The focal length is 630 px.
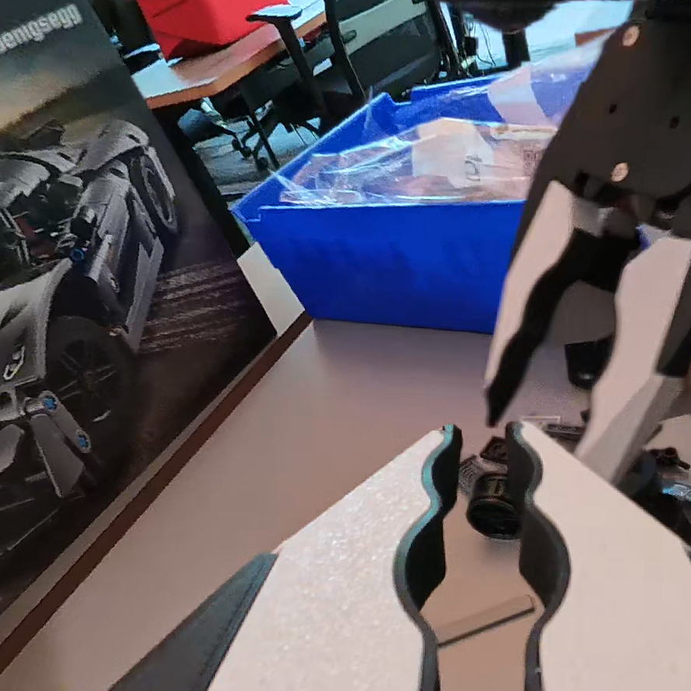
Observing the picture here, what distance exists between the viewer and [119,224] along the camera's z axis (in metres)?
0.48

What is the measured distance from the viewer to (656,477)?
25.6 centimetres

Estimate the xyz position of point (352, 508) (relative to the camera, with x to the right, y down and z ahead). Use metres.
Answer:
(0.001, 0.028, 0.103)

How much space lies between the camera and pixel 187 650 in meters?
0.08

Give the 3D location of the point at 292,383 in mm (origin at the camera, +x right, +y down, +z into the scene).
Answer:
(-36, 35, 506)

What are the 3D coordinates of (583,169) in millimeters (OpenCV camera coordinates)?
(85, -59, 229)

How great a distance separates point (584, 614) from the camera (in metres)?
0.07

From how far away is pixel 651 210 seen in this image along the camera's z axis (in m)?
0.20

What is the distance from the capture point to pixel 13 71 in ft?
1.43

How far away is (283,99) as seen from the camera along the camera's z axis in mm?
2833

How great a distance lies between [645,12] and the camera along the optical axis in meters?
0.21

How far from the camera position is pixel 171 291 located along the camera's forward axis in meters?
0.50
